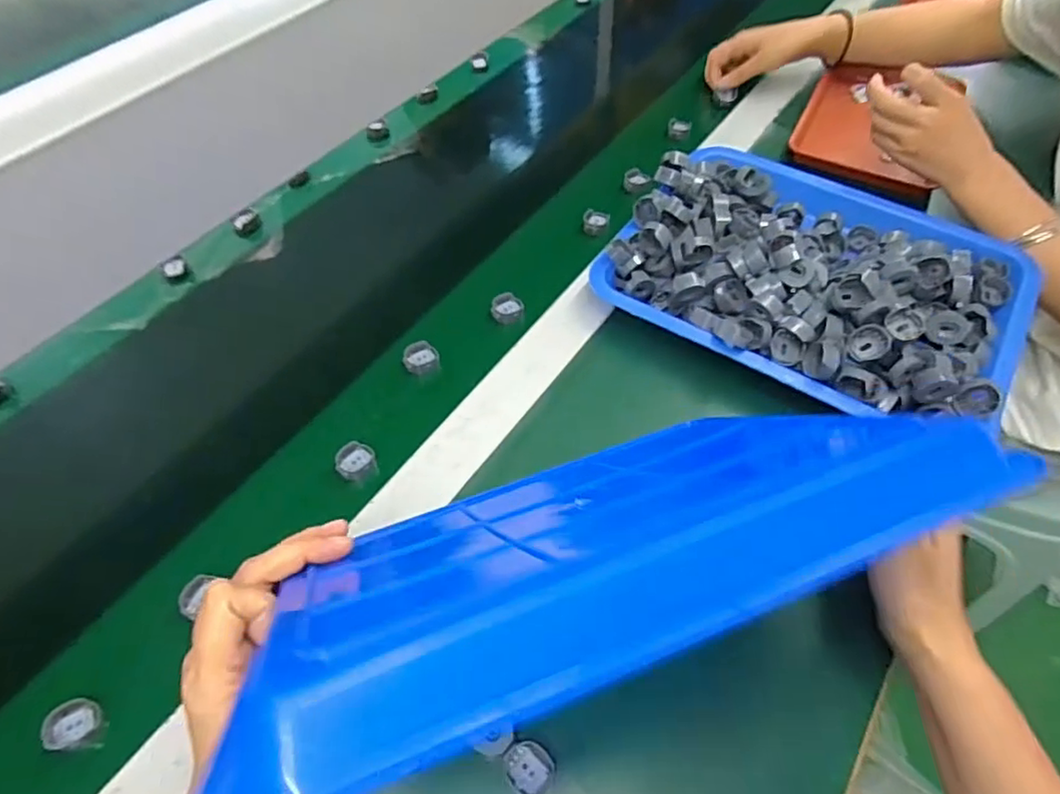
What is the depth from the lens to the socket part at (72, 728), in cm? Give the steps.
Edge pixels: (40, 726), (103, 726)
Actual size parallel to the image plane ≈ 3.9 cm
Size in the image = 103 − 40 = 63 px
Focal length ≈ 620 px
Depth = focal length × actual size / size in the image = 620 × 3.9 / 63 = 38.4 cm
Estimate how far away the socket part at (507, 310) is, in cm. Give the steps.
Edge pixels: (490, 308), (524, 308)
Actual size parallel to the image plane ≈ 3.2 cm
Size in the image = 524 − 490 = 34 px
Depth = focal length × actual size / size in the image = 620 × 3.2 / 34 = 58.4 cm
